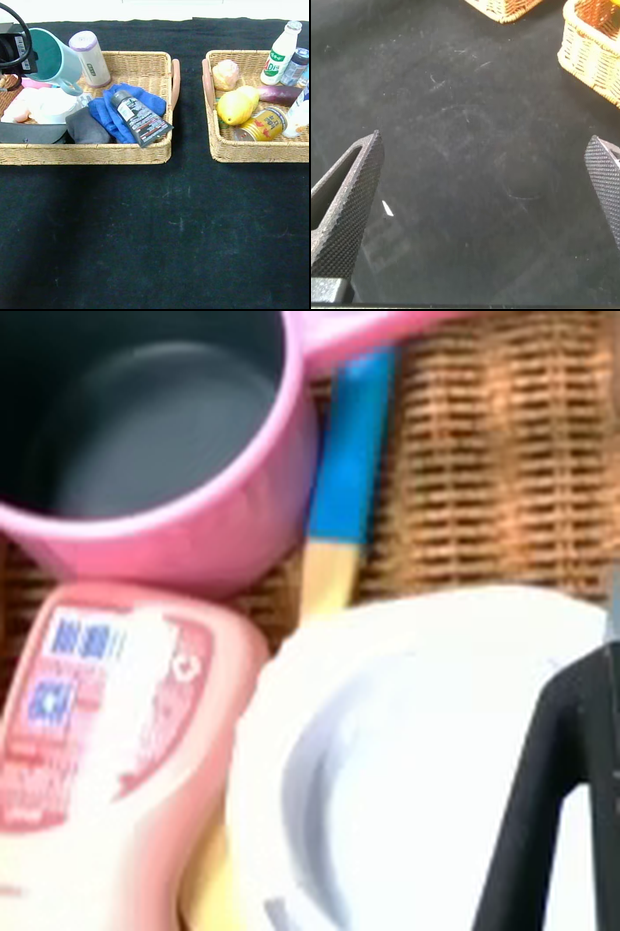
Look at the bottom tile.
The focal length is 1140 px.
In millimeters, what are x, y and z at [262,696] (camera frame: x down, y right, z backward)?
(16, -9, -247)

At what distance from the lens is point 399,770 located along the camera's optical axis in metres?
0.247

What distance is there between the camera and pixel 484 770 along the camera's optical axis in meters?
0.243

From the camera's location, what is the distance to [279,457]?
26.4 centimetres

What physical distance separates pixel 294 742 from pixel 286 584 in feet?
0.226

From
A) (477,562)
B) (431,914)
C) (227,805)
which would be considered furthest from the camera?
(477,562)

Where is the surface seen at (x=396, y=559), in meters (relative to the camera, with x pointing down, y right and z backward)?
(-0.016, 0.023, -0.301)

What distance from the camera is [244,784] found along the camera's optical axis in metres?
0.245

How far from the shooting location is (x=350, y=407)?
0.295 m

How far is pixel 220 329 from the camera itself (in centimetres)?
30.8

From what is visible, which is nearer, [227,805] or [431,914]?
[431,914]

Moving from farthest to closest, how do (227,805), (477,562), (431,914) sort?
(477,562), (227,805), (431,914)

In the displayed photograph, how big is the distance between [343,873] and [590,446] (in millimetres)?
135

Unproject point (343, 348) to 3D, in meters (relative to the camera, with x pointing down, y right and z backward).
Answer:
(-0.062, 0.009, -0.270)

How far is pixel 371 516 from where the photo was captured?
1.005ft

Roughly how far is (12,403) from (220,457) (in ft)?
0.163

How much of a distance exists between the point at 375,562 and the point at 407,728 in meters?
0.066

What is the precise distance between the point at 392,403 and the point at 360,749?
0.362ft

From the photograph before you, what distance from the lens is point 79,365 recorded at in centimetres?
31.5

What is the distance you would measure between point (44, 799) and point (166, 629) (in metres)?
0.045

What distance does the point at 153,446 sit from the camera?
311mm

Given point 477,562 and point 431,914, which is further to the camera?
point 477,562
